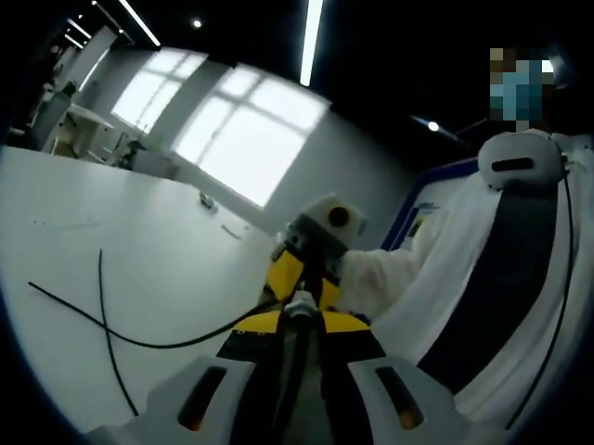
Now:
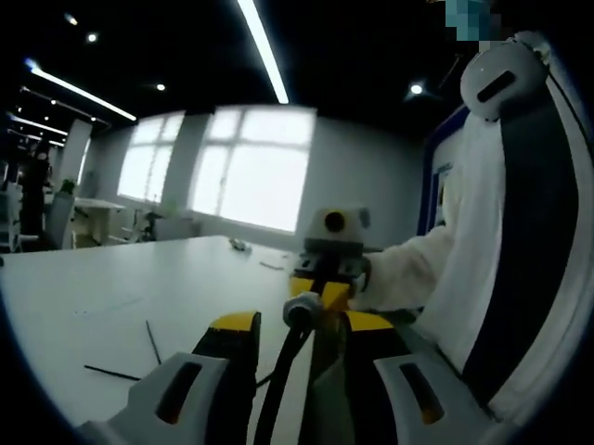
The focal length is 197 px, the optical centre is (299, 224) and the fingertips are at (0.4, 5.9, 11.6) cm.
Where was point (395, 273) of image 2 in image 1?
[354, 276]
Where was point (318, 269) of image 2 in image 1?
[304, 253]
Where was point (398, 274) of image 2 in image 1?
[356, 278]
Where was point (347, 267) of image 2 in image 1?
[332, 266]
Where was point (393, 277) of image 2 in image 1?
[351, 279]
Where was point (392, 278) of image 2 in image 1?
[349, 279]
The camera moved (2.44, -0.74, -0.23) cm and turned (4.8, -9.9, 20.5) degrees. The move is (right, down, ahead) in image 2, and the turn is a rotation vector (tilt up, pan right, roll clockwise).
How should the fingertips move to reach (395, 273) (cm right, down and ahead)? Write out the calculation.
Match in image 1: (354, 276)
Lens distortion: too large to triangulate
Estimated depth: about 31.6 cm
Right of the camera: about 17.4 cm
Down from the camera: about 9.0 cm
Offset = (right, down, depth) - fingertips = (17.4, 9.0, 31.6) - (0.4, 5.9, 11.6) = (17.0, 3.1, 20.0) cm
Between the fingers? no
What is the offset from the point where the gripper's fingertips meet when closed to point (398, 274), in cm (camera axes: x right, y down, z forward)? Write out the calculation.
Match in image 1: (356, 278)
Lens distortion: too large to triangulate
Estimated depth: about 31.6 cm
Right of the camera: about 18.0 cm
Down from the camera: about 9.2 cm
Offset = (right, down, depth) - fingertips = (18.0, 9.2, 31.6) - (0.4, 5.9, 11.6) = (17.6, 3.3, 20.0) cm
Between the fingers? no
